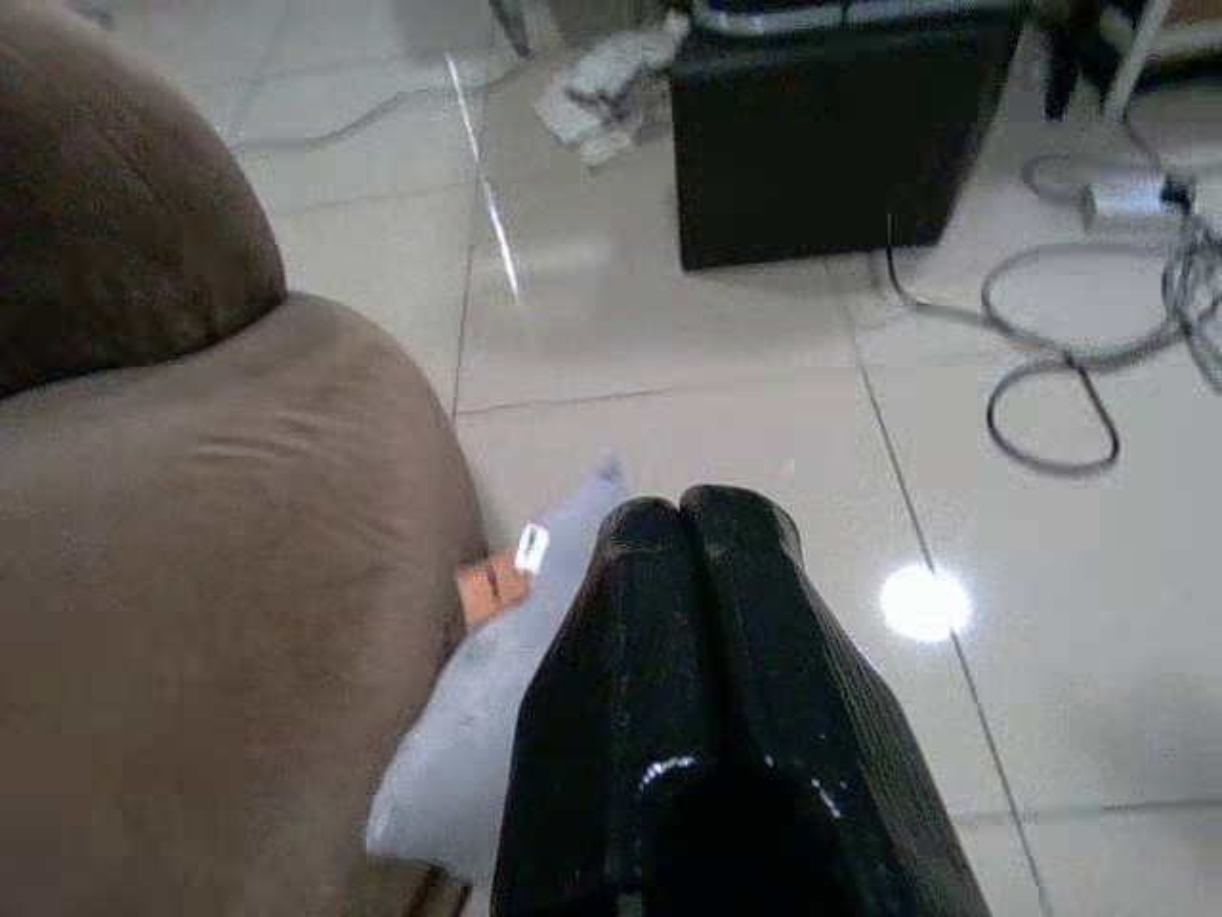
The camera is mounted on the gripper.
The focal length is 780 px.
Is the orange tag less than 0.9 in wide? no
To bring the pillow near x=440, y=803 over to the orange tag, does the robot need to move it down or up in the image? up
